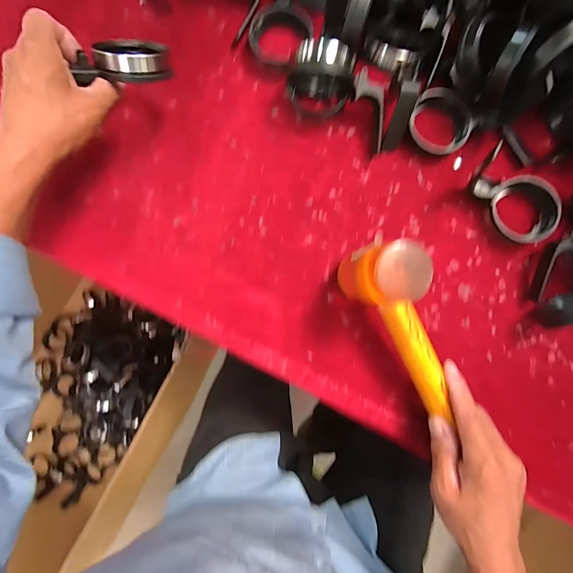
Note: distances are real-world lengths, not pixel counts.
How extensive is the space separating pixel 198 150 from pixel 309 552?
1.466ft

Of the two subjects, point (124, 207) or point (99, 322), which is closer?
point (124, 207)

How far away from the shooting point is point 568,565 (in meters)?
0.732

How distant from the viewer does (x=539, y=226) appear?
0.386 m

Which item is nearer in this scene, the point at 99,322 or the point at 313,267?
the point at 313,267

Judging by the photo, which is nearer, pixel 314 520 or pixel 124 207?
pixel 124 207

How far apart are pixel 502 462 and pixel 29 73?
50.3 centimetres

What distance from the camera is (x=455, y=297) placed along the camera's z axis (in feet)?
1.262

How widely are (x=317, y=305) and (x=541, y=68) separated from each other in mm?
318

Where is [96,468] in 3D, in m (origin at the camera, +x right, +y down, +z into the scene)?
(-0.565, 0.541, 1.001)

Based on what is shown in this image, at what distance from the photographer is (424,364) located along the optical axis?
31.8 centimetres

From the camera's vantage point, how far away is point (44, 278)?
3.254 feet

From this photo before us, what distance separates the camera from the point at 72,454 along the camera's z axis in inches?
39.62

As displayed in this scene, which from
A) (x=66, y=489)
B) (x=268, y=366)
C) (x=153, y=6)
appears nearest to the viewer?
(x=268, y=366)

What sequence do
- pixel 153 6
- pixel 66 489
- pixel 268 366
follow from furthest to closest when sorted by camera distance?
pixel 66 489 → pixel 153 6 → pixel 268 366

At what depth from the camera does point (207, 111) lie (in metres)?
0.396

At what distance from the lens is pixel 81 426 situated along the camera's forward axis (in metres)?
1.003

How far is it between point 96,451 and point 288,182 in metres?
1.036

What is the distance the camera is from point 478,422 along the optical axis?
0.986 feet

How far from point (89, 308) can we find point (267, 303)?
0.878 meters

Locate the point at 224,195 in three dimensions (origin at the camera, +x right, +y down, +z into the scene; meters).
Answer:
(-0.071, -0.104, 0.386)

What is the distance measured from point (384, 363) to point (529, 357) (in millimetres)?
168

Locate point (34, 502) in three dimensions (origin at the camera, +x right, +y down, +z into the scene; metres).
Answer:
(-0.716, 0.615, 0.957)
